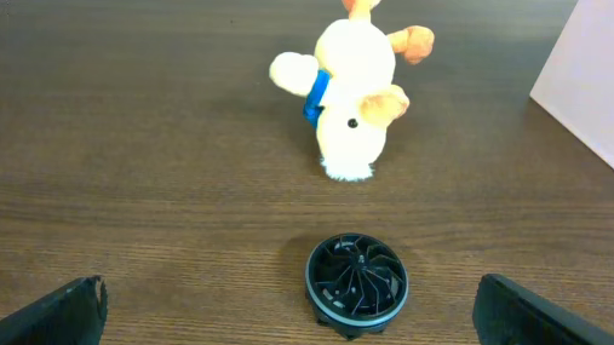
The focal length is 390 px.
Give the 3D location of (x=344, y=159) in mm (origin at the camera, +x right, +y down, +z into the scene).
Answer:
(25, -9, 269)

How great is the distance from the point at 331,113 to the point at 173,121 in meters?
0.14

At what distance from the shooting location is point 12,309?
205 millimetres

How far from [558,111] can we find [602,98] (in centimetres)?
4.1

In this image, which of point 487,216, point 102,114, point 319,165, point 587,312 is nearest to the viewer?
point 587,312

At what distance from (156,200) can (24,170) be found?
0.11 meters

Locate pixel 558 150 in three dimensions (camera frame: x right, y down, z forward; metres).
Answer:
(0.196, -0.017, 0.311)

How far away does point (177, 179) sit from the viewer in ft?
0.90

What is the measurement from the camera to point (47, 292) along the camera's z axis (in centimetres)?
21.2

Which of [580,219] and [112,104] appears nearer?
[580,219]

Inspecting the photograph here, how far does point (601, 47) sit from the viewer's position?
0.934 ft

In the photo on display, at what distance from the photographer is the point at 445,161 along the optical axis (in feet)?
0.98

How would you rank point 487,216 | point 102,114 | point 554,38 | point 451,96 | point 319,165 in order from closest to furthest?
point 487,216 → point 319,165 → point 102,114 → point 451,96 → point 554,38

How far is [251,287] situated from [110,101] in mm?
224

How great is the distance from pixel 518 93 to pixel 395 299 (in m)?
0.27

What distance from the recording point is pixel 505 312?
8.6 centimetres

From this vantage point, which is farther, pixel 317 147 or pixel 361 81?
pixel 317 147

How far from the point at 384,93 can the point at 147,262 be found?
18.2 centimetres

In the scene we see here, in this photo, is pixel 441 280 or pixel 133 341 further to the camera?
pixel 441 280

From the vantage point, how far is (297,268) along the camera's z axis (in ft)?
0.75

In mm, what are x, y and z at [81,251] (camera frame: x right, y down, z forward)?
(-135, 47, 231)

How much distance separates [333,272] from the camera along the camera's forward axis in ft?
0.67

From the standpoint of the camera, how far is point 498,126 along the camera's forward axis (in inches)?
12.96
